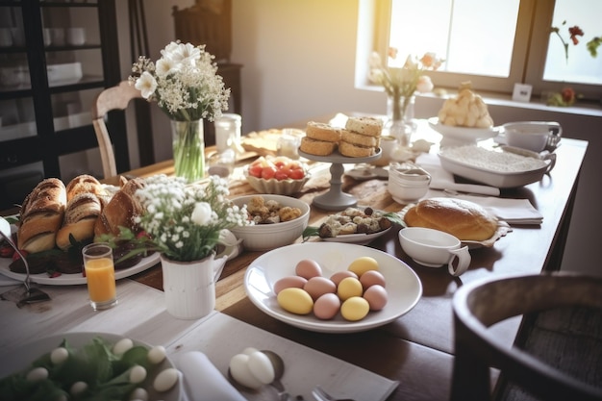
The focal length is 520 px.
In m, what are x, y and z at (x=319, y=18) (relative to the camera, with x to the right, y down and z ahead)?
(0.13, -1.24, 3.51)

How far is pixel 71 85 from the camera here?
3133 mm

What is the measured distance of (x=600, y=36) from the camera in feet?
9.66

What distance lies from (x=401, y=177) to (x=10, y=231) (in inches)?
41.0

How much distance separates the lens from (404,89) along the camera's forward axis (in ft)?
7.57

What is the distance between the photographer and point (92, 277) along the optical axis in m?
0.97

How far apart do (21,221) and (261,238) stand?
0.53 metres

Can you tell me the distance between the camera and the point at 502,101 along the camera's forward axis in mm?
3121

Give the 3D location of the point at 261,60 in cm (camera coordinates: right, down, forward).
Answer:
(-30, -105, 385)

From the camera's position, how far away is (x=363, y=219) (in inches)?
51.3

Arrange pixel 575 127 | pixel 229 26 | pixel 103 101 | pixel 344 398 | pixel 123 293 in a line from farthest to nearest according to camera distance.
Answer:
pixel 229 26, pixel 575 127, pixel 103 101, pixel 123 293, pixel 344 398

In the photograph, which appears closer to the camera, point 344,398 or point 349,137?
point 344,398

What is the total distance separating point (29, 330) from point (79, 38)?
273 cm

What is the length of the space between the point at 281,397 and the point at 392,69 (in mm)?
2975

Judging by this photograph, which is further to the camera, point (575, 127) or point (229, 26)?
point (229, 26)

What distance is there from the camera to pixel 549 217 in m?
1.53

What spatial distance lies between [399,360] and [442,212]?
55cm

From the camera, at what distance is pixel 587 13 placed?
2947 millimetres

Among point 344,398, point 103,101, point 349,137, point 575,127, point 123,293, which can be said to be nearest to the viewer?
point 344,398

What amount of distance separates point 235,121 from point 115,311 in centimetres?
106

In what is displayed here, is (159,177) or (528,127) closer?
(159,177)

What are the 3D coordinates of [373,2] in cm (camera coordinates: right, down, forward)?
(49, -134, 349)

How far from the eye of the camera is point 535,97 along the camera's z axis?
125 inches
